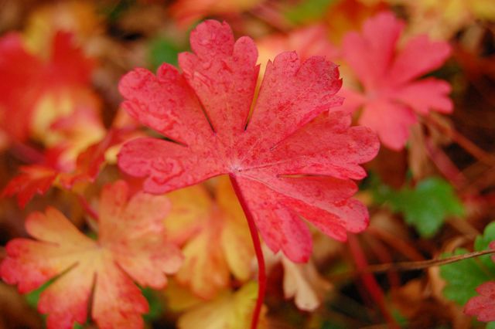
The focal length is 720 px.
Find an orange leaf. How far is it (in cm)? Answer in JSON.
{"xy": [209, 237], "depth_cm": 19.7}
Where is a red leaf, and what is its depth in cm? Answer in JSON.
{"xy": [255, 146], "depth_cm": 16.1}
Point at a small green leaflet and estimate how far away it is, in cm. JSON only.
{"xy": [423, 204], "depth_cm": 22.0}
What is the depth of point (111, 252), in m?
0.181
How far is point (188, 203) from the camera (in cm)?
20.3
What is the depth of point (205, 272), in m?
0.192
